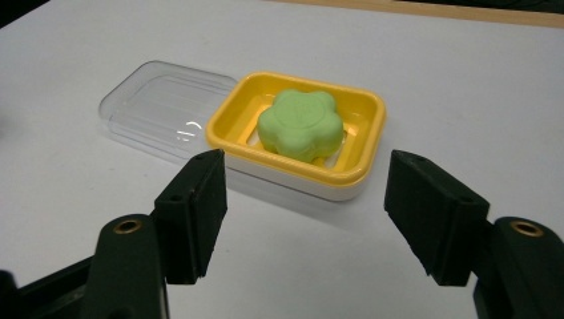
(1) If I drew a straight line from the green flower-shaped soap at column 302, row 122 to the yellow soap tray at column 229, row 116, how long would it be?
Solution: 2.9 inches
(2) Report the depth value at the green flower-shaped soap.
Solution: 8.1 inches
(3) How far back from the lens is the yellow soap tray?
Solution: 9.7 inches
